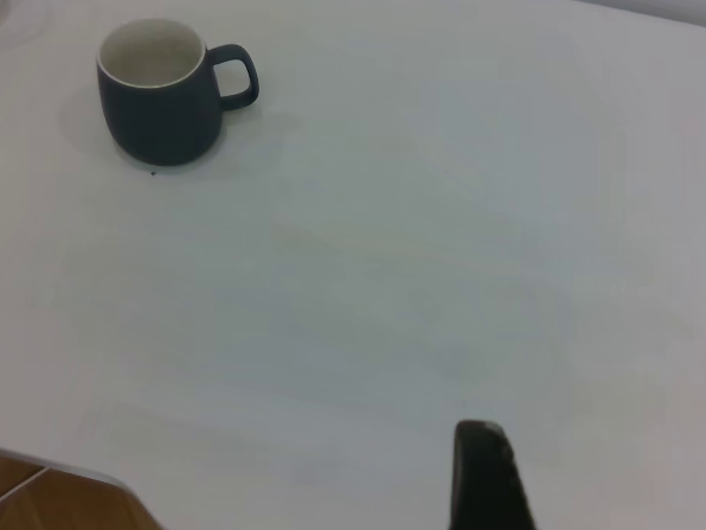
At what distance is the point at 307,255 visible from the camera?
1.822 ft

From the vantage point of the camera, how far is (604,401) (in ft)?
1.66

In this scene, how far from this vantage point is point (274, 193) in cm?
58.5

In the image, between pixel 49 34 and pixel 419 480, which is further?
pixel 49 34

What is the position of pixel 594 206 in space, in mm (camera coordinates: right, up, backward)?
(196, 47, -595)

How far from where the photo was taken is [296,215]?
575mm

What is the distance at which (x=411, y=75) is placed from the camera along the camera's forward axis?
2.177ft

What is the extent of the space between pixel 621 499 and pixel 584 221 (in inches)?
8.68

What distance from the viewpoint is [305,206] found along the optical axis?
58.0cm

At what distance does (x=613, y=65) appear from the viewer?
68.3 centimetres

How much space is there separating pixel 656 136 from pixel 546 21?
0.16 metres

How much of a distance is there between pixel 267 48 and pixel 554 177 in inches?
11.28

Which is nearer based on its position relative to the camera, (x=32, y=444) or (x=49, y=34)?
(x=32, y=444)

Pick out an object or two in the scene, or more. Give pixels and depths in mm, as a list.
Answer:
- grey cup (162,96): 529 mm

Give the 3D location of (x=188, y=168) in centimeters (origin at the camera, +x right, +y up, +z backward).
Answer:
(-13.5, 7.9, -59.4)

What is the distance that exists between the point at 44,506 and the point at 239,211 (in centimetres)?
78.3

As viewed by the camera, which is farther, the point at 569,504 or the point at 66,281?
the point at 66,281

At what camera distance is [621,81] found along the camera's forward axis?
2.207ft
